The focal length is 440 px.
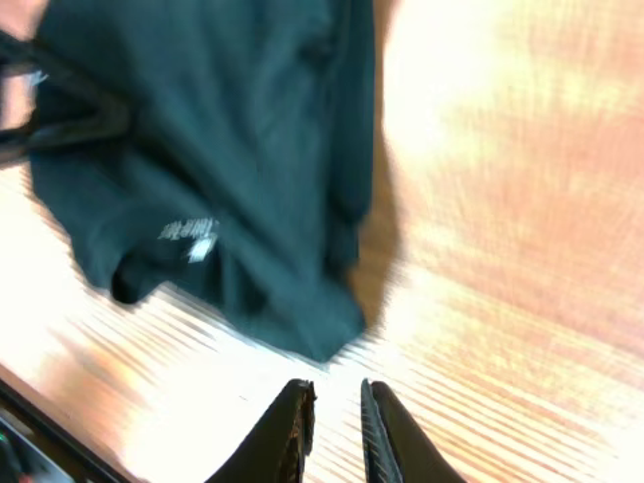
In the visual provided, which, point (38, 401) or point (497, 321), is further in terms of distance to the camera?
point (38, 401)

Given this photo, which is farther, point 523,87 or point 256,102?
point 256,102

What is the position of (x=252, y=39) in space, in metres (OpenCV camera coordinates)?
(-0.033, -0.098, 0.210)

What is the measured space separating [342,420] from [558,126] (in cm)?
18.3

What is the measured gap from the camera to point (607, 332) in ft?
0.552

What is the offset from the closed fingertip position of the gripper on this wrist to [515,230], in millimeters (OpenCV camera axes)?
(77, -39, 82)

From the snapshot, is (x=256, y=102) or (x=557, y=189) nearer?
(x=557, y=189)

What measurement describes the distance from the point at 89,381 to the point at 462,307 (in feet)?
1.041

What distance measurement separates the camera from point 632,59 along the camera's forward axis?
0.146m

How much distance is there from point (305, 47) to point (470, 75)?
74mm

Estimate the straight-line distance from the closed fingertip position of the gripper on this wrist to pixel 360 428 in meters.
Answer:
0.159

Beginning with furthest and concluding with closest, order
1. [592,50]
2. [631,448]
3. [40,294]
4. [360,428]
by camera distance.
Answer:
[40,294] > [360,428] > [631,448] > [592,50]

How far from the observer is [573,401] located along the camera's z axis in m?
0.180

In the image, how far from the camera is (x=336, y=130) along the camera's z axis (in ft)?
0.659

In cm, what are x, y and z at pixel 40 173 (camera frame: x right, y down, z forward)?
(-14.6, -3.5, 23.0)

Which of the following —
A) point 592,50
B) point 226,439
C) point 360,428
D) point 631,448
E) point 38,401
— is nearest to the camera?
point 592,50

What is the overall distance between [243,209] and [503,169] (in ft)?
0.414

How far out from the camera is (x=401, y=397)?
22.1 cm

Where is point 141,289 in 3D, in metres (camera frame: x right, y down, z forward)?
(-0.104, 0.027, 0.255)

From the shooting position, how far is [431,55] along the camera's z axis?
0.179 meters

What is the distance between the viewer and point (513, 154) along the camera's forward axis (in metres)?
0.171

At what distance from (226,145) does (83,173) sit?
0.079m

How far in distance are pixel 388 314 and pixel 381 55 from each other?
0.394 ft

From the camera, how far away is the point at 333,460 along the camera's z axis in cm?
25.2

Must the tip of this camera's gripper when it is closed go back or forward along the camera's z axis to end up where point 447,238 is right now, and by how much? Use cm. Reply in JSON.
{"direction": "forward", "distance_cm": 9.7}

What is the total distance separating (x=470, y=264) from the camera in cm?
18.9

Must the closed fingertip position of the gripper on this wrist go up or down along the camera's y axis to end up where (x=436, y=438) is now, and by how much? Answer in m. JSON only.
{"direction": "down", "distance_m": 0.064}
